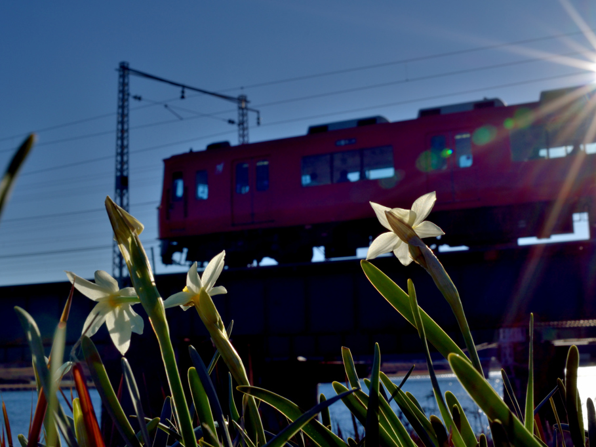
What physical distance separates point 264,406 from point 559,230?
7.21m

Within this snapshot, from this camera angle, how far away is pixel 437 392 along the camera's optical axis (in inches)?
24.9

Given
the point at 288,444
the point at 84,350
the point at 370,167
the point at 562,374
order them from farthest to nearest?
the point at 370,167 → the point at 562,374 → the point at 288,444 → the point at 84,350

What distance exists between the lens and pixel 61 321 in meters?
0.47

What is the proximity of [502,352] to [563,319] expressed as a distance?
1.55 m

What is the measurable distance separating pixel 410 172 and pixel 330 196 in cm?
189

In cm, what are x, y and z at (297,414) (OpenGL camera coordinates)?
(0, -28, -74)

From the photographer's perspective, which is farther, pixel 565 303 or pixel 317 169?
pixel 317 169

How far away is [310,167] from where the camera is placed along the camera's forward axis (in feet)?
40.6

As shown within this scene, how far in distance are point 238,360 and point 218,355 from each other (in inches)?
12.4

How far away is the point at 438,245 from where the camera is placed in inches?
463

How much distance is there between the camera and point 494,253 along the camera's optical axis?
33.1 ft

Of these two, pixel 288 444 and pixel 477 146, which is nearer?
pixel 288 444

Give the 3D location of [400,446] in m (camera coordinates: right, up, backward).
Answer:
(0.15, -0.32, -0.74)

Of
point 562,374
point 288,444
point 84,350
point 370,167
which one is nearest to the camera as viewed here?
point 84,350

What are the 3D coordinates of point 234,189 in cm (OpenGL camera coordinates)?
(-160, 87, -1289)

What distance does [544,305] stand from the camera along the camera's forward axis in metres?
9.97

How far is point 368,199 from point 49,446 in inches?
432

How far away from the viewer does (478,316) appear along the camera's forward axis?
33.9 feet

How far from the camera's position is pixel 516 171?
1073cm

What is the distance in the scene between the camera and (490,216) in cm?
1104

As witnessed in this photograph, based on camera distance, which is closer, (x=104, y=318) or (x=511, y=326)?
(x=104, y=318)

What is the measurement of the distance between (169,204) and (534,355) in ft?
30.2
